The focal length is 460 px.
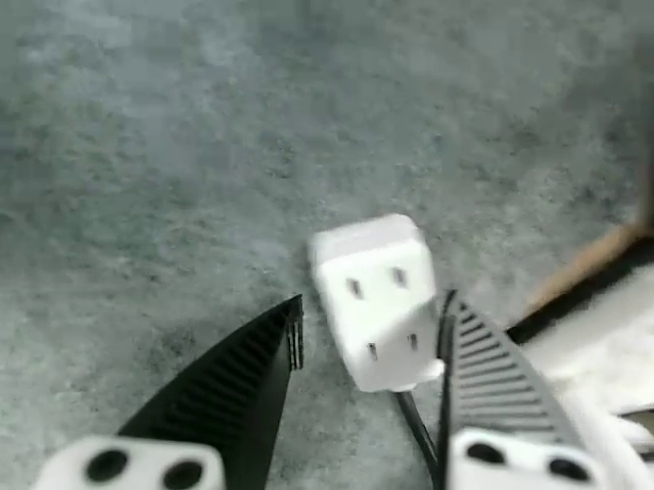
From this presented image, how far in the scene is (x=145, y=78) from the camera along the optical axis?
112 mm

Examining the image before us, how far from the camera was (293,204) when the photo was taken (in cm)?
13.0

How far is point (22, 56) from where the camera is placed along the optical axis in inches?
4.24

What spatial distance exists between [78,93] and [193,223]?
0.138 ft

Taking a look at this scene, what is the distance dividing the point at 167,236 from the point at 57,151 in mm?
34

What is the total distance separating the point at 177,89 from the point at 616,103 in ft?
0.370

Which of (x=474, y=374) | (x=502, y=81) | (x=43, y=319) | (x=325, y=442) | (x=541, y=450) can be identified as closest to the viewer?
(x=541, y=450)

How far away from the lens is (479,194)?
0.429 ft

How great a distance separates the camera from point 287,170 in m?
0.125

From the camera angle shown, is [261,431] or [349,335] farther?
[349,335]

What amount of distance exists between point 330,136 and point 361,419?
0.343 ft

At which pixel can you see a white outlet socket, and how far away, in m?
(374, 281), 0.117 m

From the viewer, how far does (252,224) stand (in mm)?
132

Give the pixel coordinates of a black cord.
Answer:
[411, 419]

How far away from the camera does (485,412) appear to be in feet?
0.273

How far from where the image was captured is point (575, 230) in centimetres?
13.7

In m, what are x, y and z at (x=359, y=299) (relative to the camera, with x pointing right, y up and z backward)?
(0.008, -0.014, -0.119)

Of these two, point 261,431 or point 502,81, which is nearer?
point 261,431

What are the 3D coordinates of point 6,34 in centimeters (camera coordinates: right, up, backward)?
(-7.3, 4.9, -10.5)
